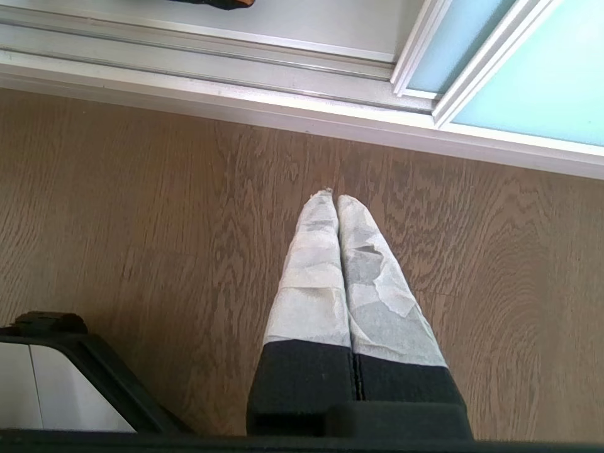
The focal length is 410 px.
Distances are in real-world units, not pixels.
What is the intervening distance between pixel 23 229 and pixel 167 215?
0.733ft

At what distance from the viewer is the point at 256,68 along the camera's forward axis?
586mm

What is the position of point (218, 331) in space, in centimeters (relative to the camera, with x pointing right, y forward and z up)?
(-12.5, 60.3, -15.7)

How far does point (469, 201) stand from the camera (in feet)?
2.072

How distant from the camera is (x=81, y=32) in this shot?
587 mm

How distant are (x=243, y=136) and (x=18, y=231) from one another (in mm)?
378

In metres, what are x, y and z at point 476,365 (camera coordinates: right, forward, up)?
(0.262, 0.607, -0.209)

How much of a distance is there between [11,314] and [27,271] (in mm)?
69

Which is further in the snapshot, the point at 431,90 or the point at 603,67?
the point at 431,90

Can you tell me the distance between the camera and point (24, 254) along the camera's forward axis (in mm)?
612

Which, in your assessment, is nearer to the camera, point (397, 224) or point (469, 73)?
point (469, 73)

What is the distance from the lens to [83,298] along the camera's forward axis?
60.6 cm

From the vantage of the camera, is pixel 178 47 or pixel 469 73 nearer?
pixel 469 73

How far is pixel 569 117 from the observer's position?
49.7 centimetres

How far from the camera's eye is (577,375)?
24.03 inches

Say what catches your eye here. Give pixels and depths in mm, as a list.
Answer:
- floor [81, 207]: 622 mm

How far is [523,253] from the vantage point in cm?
62.6

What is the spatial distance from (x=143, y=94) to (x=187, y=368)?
1.357ft
